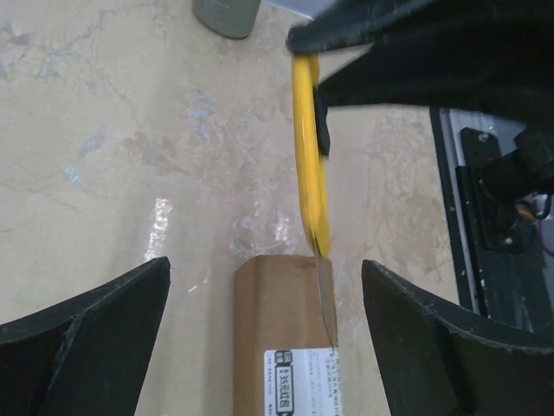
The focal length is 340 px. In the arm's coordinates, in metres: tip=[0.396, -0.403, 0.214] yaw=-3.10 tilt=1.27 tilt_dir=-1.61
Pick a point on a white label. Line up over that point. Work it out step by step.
White label: pixel (300, 377)
Spot straight below the gripper: (214, 316)
Gap right in the image ≈ 0.057 m
Gap up in the image ≈ -0.050 m
Image right, in the arm's axes = (cos(yaw), sin(yaw)) = (cos(-3.10), sin(-3.10)) = (-0.999, -0.042)
Image up, in the arm's axes = (-sin(yaw), cos(yaw)) = (0.042, -0.999)
Move = gap right · image right + gap up · image up = 0.057 · (-0.999, -0.042) + (-0.050) · (0.042, -0.999) = (-0.059, 0.048) m
New position = tip + move = (0.396, -0.403) + (-0.059, 0.048) = (0.337, -0.355) m
Length of the move = √((-0.059)² + 0.048²) = 0.076 m
Lined up to begin with (within 0.02 m)? 0.076 ≥ 0.02, so no
